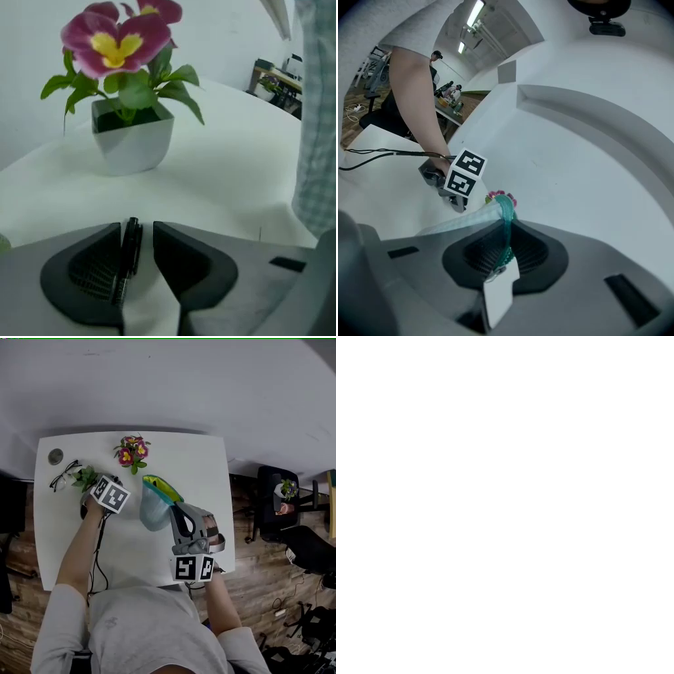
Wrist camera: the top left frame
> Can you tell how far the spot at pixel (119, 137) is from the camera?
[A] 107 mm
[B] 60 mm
A
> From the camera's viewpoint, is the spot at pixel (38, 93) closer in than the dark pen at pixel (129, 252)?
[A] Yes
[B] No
B
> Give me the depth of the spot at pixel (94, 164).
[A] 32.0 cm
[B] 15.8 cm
B
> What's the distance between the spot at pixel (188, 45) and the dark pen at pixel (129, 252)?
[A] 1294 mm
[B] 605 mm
B
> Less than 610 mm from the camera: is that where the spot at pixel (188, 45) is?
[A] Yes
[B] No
A
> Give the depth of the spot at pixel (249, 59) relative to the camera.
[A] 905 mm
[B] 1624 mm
A
